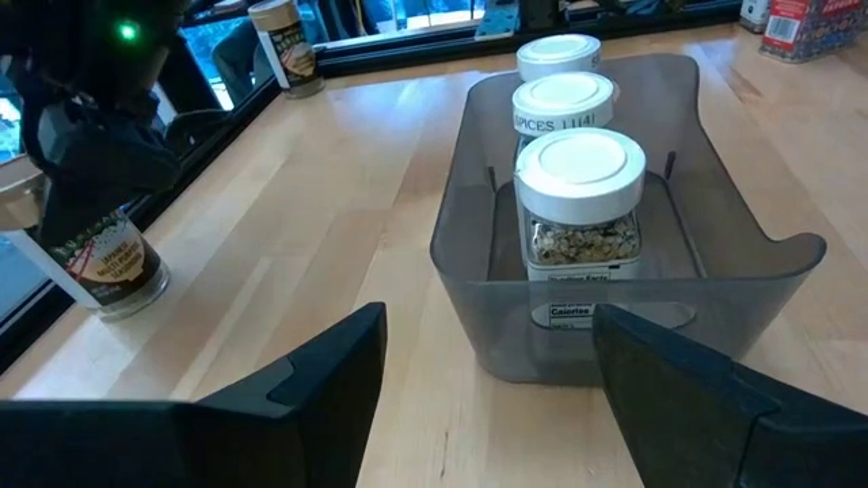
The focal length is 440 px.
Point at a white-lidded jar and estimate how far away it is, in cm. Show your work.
Pixel: (562, 53)
Edges: (517, 62), (600, 49)
Apparent span = √((600 - 517)² + (62 - 49)²) = 84 px
Physical span ≈ 4.3 cm
Depth = focal length · physical span / apparent span = 440 · 4.3 / 84 = 22.5 cm
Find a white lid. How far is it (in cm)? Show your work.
Pixel: (579, 167)
Edges: (516, 176), (643, 176)
Apparent span = 643 - 516 = 127 px
Physical span ≈ 4.2 cm
Depth = focal length · physical span / apparent span = 440 · 4.2 / 127 = 14.6 cm
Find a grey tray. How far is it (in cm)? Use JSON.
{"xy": [730, 296], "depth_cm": 14.6}
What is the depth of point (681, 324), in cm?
16.1
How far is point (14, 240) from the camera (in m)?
0.26
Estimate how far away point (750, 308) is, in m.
0.15
